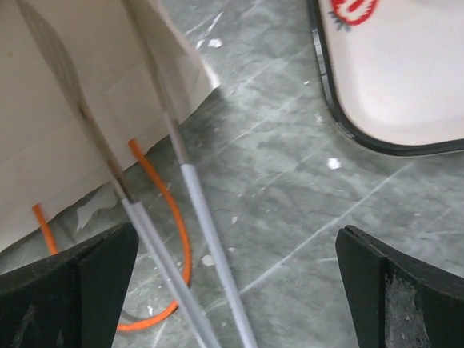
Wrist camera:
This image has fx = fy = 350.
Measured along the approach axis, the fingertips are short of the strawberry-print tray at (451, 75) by 0.103 m.
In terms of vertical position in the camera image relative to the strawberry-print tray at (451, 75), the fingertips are further down.
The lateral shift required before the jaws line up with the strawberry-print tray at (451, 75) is 0.126 m right.
